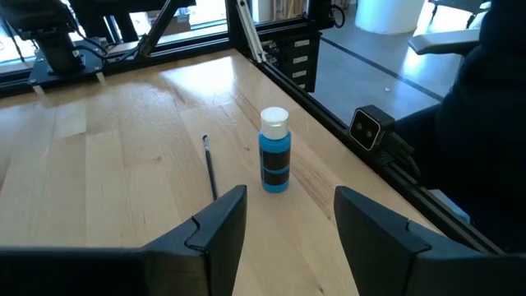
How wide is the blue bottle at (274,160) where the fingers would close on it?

1.3 in

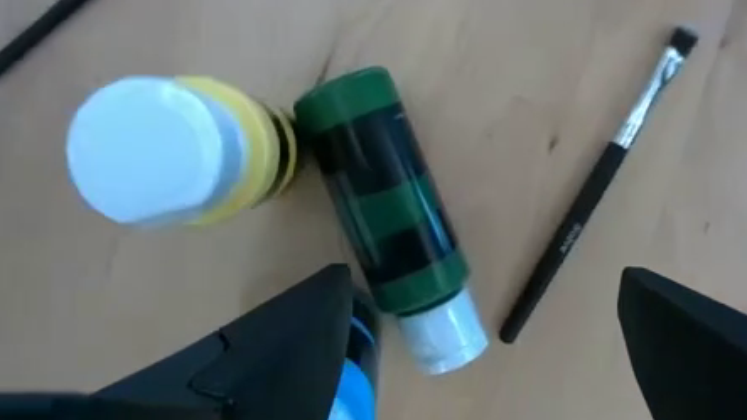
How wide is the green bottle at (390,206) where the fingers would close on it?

1.2 in

